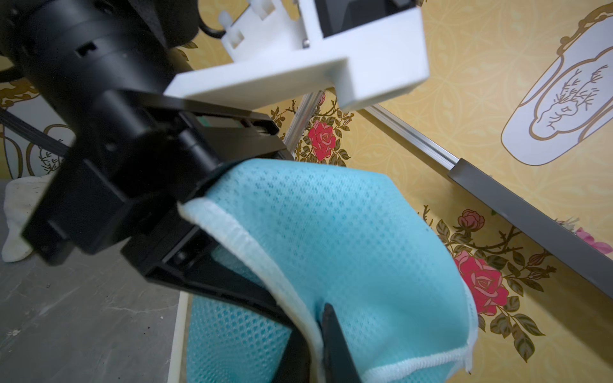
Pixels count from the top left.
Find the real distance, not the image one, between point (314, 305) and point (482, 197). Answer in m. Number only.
0.367

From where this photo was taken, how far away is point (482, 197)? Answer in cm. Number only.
33.9

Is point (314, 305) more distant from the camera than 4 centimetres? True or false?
True

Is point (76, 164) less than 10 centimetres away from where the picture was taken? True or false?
True

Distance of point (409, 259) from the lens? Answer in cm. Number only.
9.1

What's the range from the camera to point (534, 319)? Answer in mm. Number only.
417

